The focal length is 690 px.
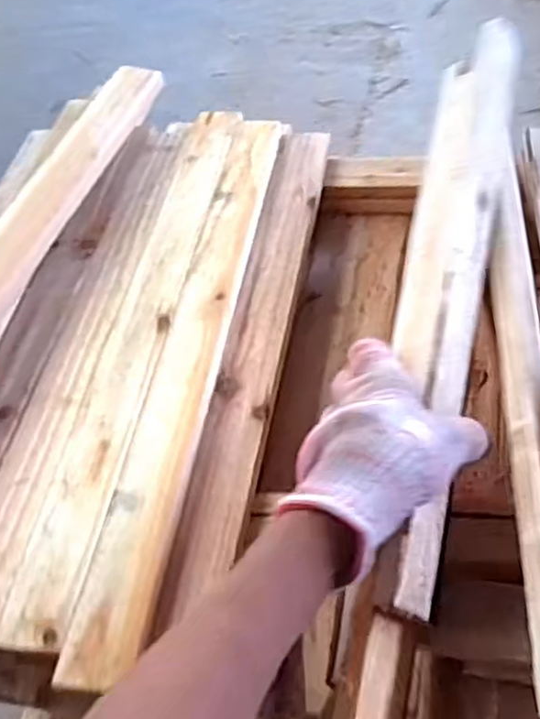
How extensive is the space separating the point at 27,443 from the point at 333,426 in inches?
8.71

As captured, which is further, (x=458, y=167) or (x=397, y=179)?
(x=397, y=179)

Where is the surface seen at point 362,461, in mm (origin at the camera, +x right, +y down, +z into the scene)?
(45, 49, 340)

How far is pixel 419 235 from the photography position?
48.9 centimetres

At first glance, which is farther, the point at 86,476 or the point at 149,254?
the point at 149,254

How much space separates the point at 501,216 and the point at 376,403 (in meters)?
0.218

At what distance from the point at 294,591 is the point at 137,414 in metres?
0.198

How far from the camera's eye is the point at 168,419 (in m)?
0.473

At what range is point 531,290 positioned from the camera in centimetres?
48.3

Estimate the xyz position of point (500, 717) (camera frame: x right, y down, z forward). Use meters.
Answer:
(0.128, 0.198, 0.388)

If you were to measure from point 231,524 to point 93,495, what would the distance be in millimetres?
87

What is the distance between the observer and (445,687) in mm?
400

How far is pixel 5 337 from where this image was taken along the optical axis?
20.74 inches

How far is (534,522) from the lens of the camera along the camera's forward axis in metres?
0.362

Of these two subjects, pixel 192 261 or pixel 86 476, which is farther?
pixel 192 261

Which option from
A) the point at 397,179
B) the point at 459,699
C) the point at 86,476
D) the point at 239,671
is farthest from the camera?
the point at 397,179

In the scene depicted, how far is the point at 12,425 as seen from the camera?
48.6 centimetres

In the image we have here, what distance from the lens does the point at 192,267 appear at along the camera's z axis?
552 millimetres

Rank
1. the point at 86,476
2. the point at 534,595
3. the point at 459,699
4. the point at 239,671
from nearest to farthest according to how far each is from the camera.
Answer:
the point at 239,671
the point at 534,595
the point at 459,699
the point at 86,476

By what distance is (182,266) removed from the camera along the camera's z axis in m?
0.555

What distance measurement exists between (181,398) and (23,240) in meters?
0.179

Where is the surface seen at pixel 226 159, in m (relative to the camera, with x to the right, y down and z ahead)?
(-0.039, -0.182, 0.627)

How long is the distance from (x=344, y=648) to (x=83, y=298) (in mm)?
326
